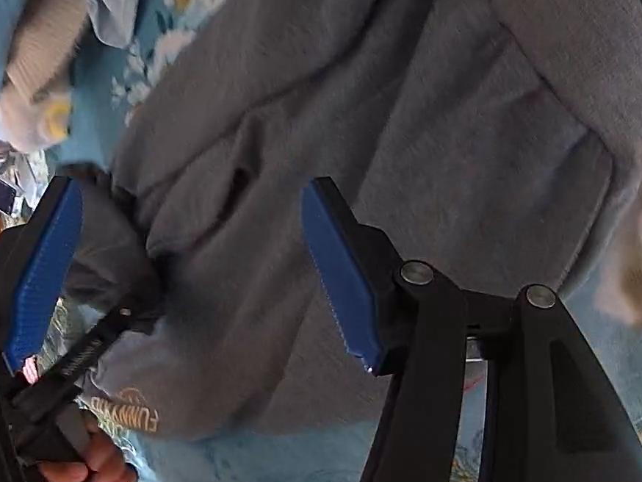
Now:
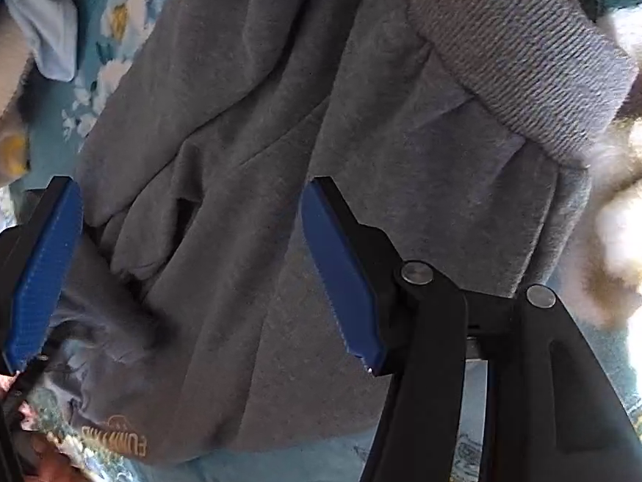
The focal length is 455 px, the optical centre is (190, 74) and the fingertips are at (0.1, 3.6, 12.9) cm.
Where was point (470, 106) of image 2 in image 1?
[542, 92]
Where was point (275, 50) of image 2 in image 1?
[353, 27]
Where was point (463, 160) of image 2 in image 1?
[530, 145]
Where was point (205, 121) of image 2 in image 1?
[274, 93]
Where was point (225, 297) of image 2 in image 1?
[271, 272]
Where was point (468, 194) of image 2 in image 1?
[531, 178]
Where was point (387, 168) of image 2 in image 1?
[459, 147]
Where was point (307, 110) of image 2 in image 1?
[377, 88]
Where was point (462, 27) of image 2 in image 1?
[542, 18]
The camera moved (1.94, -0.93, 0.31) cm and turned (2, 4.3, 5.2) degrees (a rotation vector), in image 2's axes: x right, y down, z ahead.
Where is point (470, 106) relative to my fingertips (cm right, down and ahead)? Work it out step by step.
In image 1: (542, 92)
Lens distortion: too large to triangulate
Estimated depth ≈ 11.7 cm
Right of the camera ≈ 8.4 cm
Down from the camera ≈ 0.9 cm
Offset = (right, down, depth) − fingertips = (8.4, 0.9, 11.7) − (0.1, 3.6, 12.9) = (8.3, -2.7, -1.2) cm
Between the fingers? no
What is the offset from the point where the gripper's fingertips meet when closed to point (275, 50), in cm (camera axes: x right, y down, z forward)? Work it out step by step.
In image 1: (353, 27)
Lens distortion: too large to triangulate
Estimated depth ≈ 19.0 cm
Right of the camera = (x − centre x) × depth / focal length = (275 − 190) × 19.0 / 455 = 3.5 cm
Down from the camera = (y − centre y) × depth / focal length = (50 − 74) × 19.0 / 455 = -1.0 cm
Offset = (right, down, depth) − fingertips = (3.5, -1.0, 19.0) − (0.1, 3.6, 12.9) = (3.4, -4.6, 6.1) cm
Between the fingers? no
